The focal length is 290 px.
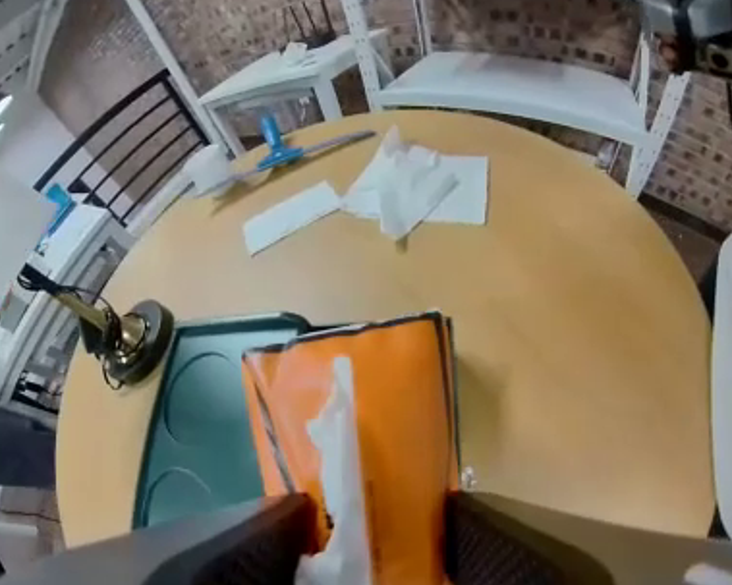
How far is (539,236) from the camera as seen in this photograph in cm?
32.5

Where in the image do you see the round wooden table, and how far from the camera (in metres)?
[578,327], 0.252 metres

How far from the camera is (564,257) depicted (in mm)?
301

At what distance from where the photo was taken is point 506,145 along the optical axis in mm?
444

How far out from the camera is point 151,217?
2.166 m

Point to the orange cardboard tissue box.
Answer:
(375, 423)

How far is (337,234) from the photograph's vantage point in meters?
0.397

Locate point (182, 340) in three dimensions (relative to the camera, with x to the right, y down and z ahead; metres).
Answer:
(-0.178, 0.041, 0.253)

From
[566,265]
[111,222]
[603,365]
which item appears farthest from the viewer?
[111,222]

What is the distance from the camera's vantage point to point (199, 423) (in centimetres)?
20.3

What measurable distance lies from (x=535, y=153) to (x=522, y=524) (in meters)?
0.521

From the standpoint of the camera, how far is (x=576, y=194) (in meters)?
0.355

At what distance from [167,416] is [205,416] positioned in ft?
0.152

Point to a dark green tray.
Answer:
(188,443)

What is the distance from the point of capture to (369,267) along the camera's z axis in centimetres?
35.1

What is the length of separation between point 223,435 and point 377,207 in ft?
1.090

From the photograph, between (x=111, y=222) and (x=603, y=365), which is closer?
(x=603, y=365)

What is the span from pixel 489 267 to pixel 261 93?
128.0cm

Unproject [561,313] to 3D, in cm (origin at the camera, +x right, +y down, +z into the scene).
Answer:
(19.8, 1.5, 26.4)

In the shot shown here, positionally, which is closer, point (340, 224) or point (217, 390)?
point (217, 390)
